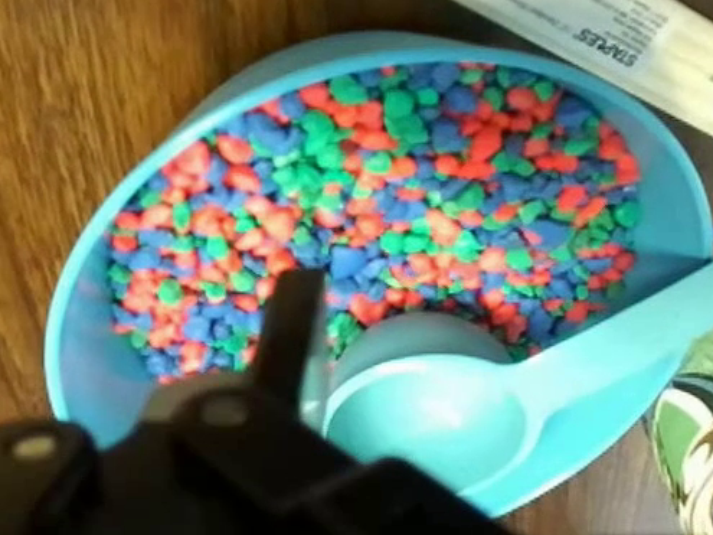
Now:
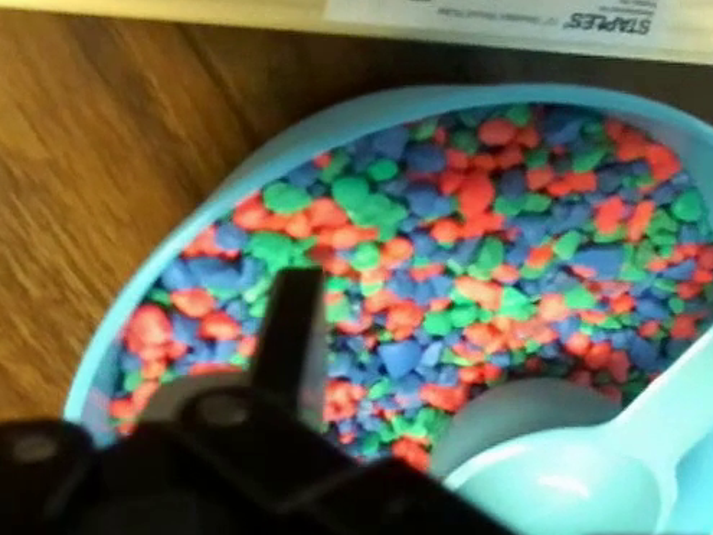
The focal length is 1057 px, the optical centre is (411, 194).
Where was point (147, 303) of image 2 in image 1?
[201, 140]
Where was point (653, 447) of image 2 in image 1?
[536, 397]
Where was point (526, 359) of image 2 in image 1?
[445, 298]
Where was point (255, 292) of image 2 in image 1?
[285, 159]
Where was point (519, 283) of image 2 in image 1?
[476, 230]
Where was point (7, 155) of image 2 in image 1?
out of view
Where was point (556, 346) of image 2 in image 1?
[475, 295]
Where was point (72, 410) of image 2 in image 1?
[111, 202]
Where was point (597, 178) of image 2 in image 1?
[577, 164]
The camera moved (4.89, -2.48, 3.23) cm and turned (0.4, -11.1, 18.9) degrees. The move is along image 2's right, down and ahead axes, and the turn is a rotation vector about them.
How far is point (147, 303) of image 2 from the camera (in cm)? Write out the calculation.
Match in image 1: (201, 140)
Lens distortion: small
Without the rotation = (201, 140) rotated by (-0.4, 11.1, -18.9) degrees = (400, 185)
Disparity in x = 400 - 147 = 253 px
Pixels from centre = 400 - 411 = -11 px
Depth = (focal length * move right - pixels from centre * move ahead) / disparity = (1057 * 4.89 - (-11) * 3.23) / 253 = (5168.73 - (-35.53)) / 253 = 5204.26 / 253 = 20.6 cm
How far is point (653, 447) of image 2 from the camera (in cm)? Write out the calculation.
Match in image 1: (536, 397)
Lens distortion: small
Without the rotation = (536, 397) rotated by (-0.4, 11.1, -18.9) degrees = (813, 326)
Disparity in x = 813 - 653 = 160 px
Pixels from centre = 813 - 411 = 402 px
Depth = (focal length * move right - pixels from centre * move ahead) / disparity = (1057 * 4.89 - 402 * 3.23) / 160 = (5168.73 - 1298.46) / 160 = 3870.27 / 160 = 24.2 cm
